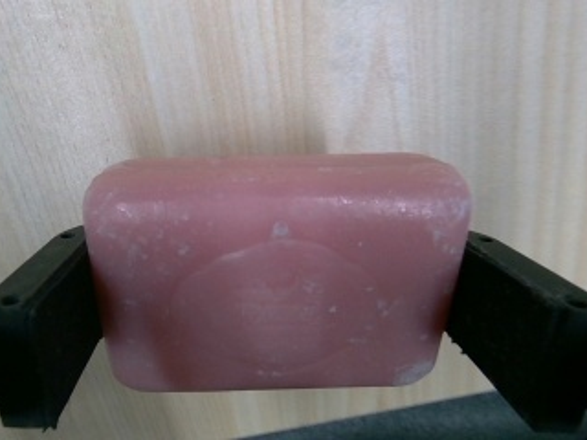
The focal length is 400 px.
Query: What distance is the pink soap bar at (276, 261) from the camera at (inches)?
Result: ~3.0 inches
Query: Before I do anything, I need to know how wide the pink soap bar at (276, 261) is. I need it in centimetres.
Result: ~5.0 centimetres
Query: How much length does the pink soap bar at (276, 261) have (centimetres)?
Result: ~7.2 centimetres
